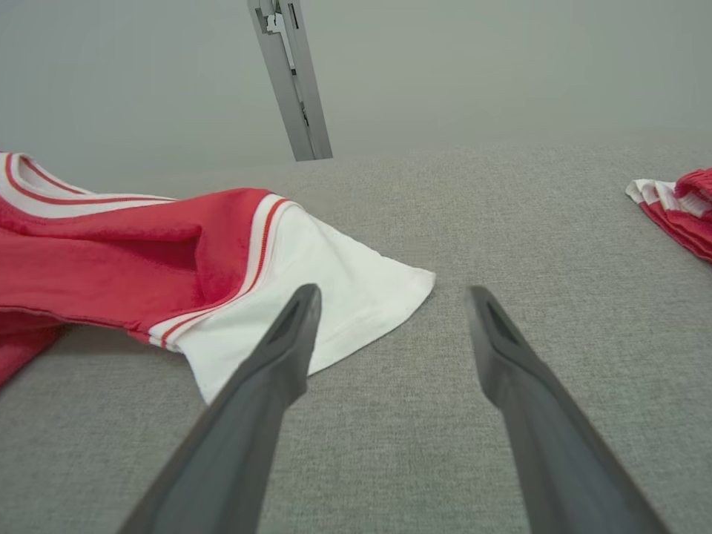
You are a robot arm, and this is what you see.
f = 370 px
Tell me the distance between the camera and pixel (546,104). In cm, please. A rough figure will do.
The camera depth at pixel (546,104) is 62 cm.
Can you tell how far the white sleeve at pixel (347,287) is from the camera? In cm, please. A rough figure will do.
From the lens, the white sleeve at pixel (347,287) is about 21 cm away.
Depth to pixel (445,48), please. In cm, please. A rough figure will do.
The estimated depth of pixel (445,48) from the camera is 59 cm.
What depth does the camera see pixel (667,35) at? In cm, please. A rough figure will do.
Measured from the camera, pixel (667,35) is 54 cm away.
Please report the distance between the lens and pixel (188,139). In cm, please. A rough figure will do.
The distance from the camera to pixel (188,139) is 72 cm.
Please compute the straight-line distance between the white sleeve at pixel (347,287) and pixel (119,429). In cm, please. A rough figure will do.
The direct distance between the white sleeve at pixel (347,287) and pixel (119,429) works out to 13 cm.
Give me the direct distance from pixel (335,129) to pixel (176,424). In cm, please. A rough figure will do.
Measured point to point, pixel (335,129) and pixel (176,424) are 61 cm apart.
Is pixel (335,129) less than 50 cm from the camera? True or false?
false
